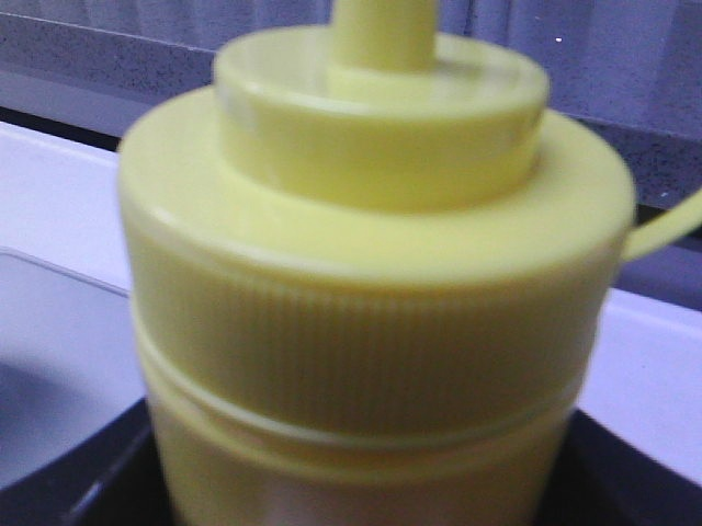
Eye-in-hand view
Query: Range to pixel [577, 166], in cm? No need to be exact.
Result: 7 cm
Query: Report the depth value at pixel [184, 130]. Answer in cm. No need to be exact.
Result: 6 cm
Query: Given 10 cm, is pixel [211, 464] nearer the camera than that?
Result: Yes
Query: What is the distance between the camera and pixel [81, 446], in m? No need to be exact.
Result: 0.07 m
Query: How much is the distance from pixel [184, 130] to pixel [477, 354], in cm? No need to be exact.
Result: 4 cm
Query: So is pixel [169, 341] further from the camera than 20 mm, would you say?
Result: Yes
